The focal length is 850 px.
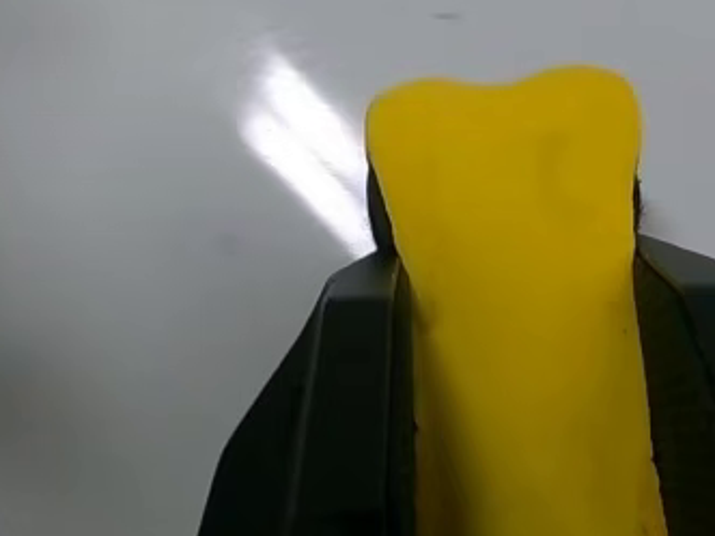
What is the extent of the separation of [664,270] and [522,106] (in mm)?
30

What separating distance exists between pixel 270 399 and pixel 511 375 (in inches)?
1.11

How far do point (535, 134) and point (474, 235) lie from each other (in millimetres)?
16

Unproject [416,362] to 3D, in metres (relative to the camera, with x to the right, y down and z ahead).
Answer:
(0.006, 0.010, 0.091)

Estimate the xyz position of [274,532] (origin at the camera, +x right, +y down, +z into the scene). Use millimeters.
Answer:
(-6, 19, 64)

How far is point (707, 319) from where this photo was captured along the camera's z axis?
7.3 centimetres

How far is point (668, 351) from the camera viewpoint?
79mm

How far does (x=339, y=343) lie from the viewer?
2.98 inches

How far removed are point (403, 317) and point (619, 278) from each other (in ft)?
0.083

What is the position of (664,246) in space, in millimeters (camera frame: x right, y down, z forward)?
(35, -2, 94)

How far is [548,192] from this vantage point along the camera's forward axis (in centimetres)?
9.7

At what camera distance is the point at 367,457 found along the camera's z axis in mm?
67

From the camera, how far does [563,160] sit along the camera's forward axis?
0.324 ft

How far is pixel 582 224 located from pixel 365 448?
42mm

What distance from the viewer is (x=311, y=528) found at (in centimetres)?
6.4

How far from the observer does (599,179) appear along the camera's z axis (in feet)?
0.321

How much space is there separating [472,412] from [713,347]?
28mm

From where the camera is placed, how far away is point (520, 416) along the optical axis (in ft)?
0.292
